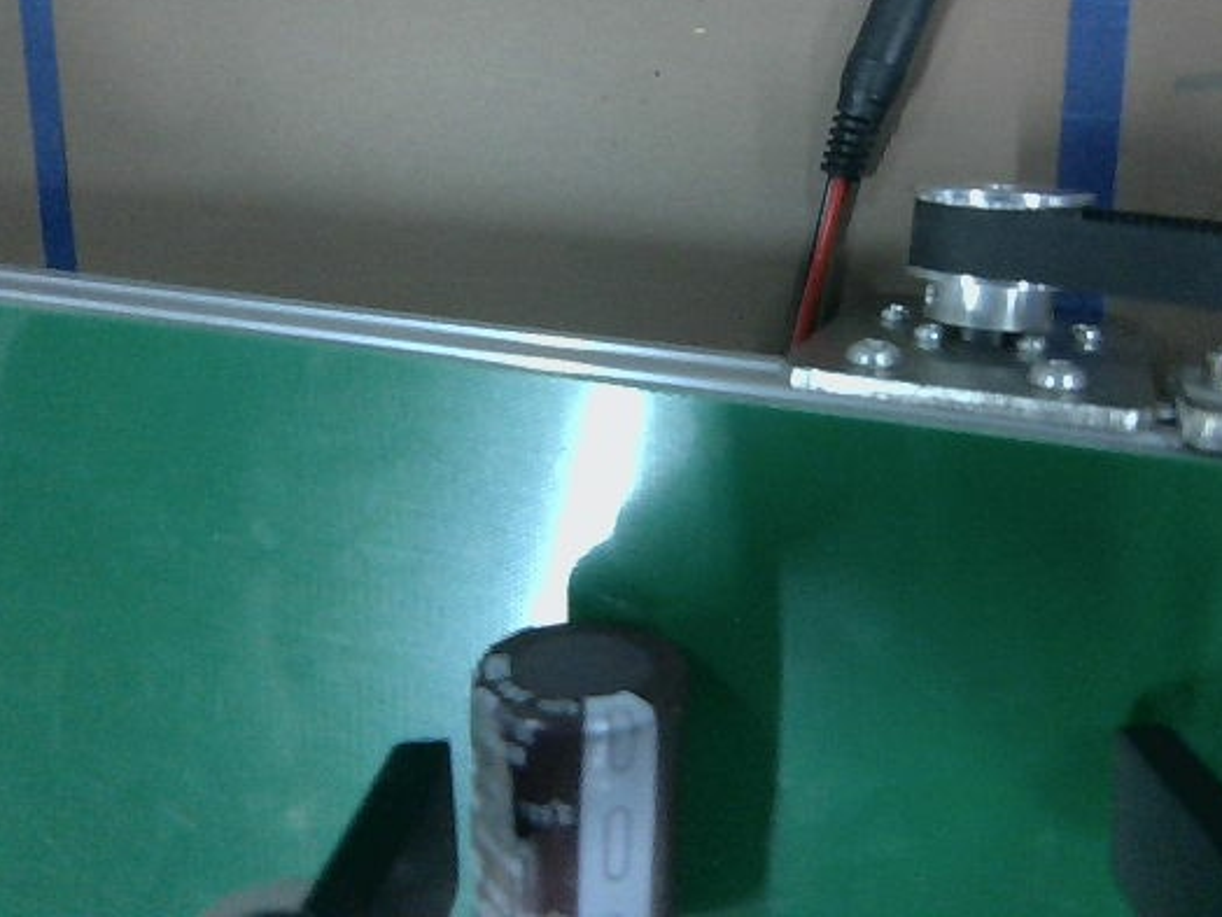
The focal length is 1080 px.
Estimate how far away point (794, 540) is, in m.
0.151
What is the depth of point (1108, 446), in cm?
13.4
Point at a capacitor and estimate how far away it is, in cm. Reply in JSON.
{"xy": [579, 705], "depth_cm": 13.7}
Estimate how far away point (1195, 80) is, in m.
0.187
